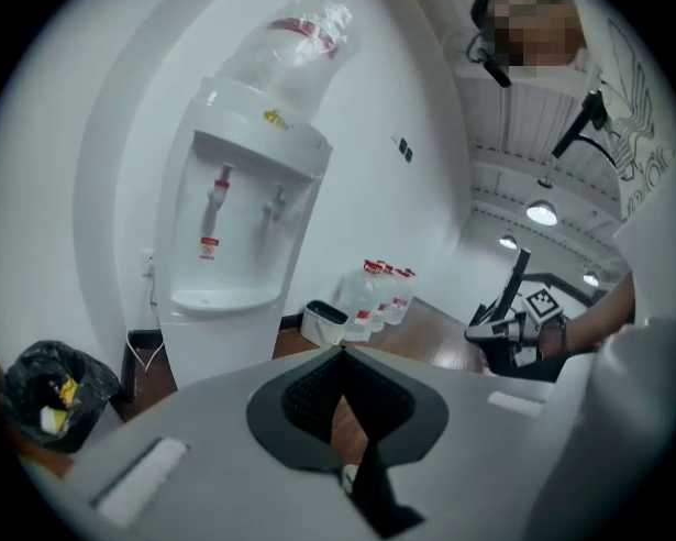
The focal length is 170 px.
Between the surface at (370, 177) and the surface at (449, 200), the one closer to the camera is the surface at (370, 177).
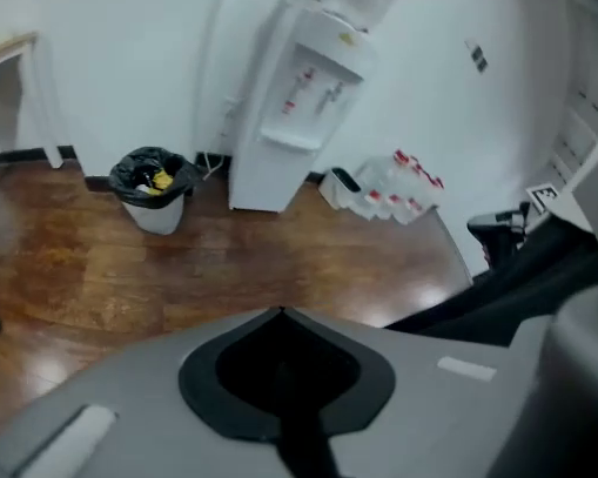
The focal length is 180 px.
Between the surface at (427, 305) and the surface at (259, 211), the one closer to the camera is the surface at (259, 211).
